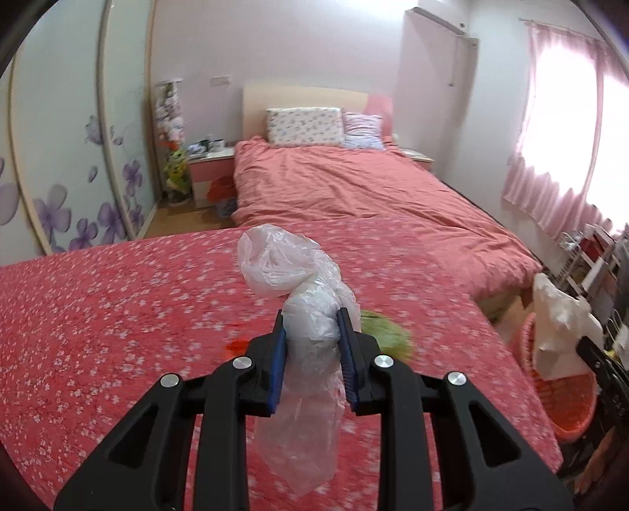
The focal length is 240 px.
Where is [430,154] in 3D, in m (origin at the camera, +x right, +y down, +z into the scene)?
(1.518, -1.334, 2.698)

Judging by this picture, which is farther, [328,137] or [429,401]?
[328,137]

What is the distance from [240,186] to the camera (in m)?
1.40

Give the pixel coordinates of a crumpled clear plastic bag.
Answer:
[293, 271]

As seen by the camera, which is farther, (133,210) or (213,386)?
(133,210)

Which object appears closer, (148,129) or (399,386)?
(399,386)

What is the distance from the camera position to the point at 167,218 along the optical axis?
1881 millimetres

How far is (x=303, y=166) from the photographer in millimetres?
1567

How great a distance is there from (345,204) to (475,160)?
2.45 meters

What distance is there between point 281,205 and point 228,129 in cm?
148.4

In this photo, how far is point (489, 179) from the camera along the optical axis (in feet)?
7.28

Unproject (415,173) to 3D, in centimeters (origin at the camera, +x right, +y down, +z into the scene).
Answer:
(78.4, -63.9, 168.0)

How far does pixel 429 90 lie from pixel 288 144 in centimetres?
191.9

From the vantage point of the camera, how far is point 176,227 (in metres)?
1.78

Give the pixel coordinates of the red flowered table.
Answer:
(118, 315)

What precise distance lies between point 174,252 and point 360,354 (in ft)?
1.27

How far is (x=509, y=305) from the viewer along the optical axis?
1125mm

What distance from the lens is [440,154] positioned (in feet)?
8.98

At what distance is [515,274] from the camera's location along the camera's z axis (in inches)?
32.07
